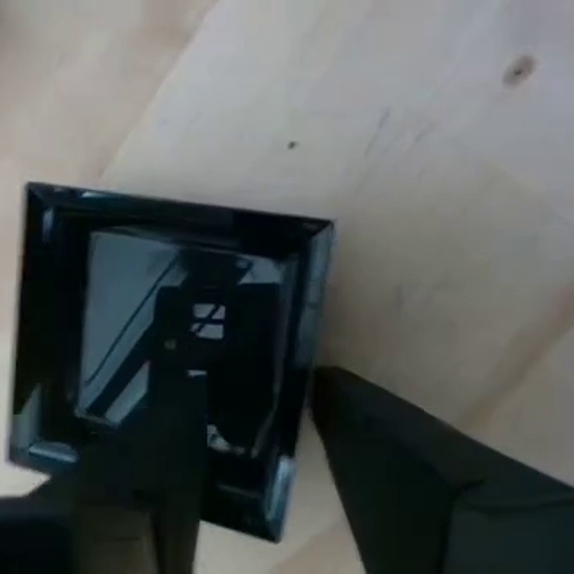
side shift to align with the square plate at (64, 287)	left 38mm
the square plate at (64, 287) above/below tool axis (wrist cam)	up 23mm
